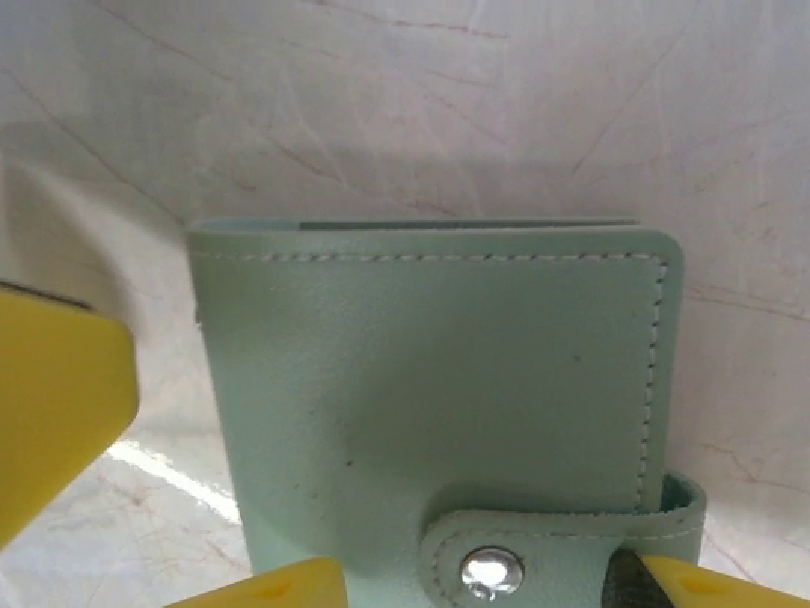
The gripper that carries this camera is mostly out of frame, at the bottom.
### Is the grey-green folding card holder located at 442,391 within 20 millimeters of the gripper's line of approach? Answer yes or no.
No

